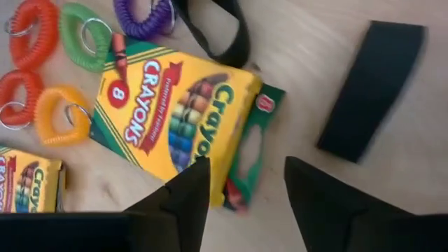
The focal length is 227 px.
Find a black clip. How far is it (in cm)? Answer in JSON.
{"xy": [371, 91], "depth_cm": 9.7}
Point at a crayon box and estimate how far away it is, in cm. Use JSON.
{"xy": [182, 118], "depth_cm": 12.9}
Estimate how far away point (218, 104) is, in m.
0.121
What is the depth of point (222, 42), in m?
0.127
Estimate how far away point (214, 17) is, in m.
0.128
